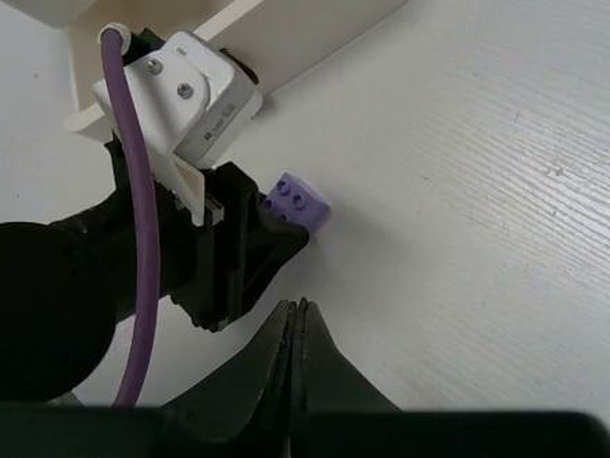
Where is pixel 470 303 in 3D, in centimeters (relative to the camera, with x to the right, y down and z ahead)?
(9.4, 4.2, 30.3)

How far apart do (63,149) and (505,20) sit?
1.370 ft

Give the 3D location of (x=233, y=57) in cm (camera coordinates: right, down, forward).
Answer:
(-4.7, -11.3, 36.4)

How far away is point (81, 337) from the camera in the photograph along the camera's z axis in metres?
0.175

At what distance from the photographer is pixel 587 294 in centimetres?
27.2

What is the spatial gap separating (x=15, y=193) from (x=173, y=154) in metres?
0.432

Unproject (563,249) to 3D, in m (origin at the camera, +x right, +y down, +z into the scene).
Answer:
(0.137, 0.011, 0.283)

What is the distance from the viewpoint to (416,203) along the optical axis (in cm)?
33.2

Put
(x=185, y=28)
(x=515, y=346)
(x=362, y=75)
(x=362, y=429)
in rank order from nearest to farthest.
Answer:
1. (x=362, y=429)
2. (x=515, y=346)
3. (x=362, y=75)
4. (x=185, y=28)

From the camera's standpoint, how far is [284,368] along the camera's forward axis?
95mm

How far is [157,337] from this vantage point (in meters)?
0.426

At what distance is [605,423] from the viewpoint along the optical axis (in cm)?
25.7

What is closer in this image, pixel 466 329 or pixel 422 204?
pixel 466 329

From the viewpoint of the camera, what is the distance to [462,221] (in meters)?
0.315

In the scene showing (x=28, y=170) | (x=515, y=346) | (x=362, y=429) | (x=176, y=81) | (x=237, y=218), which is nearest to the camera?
(x=362, y=429)

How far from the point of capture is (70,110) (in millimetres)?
544

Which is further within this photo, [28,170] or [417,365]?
[28,170]

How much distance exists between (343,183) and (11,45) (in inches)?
18.83

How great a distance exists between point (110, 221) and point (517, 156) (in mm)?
219

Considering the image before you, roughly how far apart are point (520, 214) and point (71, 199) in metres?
0.405

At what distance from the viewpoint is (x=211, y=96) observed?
8.33 inches

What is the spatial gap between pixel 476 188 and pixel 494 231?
0.028m

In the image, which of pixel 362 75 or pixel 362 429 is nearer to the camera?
pixel 362 429
